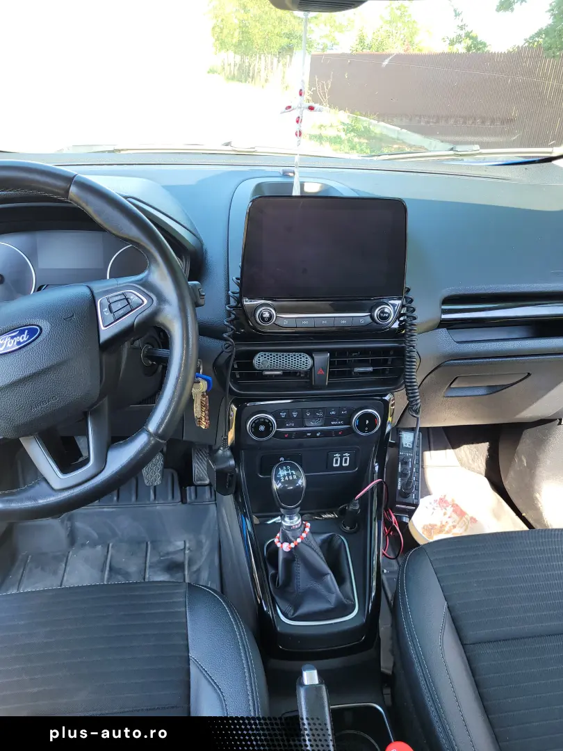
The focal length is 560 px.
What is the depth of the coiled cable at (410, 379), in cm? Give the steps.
Edges: (409, 289), (407, 496)
Physical size ≈ 32.2 cm
Apparent size = √((409 − 407)² + (496 − 289)²) = 207 px
Depth = focal length × physical size ÷ apparent size = 560 × 32.2 ÷ 207 = 87.1 cm
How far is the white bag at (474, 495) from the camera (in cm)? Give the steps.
Edges: (408, 525), (526, 525)
Physical size ≈ 27.4 cm
Apparent size = 526 − 408 = 118 px
Depth = focal length × physical size ÷ apparent size = 560 × 27.4 ÷ 118 = 130.0 cm
